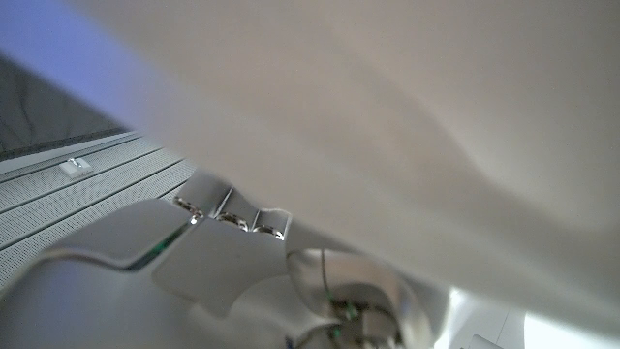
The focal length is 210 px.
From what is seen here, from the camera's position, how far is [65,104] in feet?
2.224

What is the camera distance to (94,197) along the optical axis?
4.567 feet

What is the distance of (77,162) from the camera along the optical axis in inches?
57.36

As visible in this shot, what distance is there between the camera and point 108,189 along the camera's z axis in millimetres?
1464

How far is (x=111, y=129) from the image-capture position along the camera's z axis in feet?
2.805

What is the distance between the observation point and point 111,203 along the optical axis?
4.663 ft
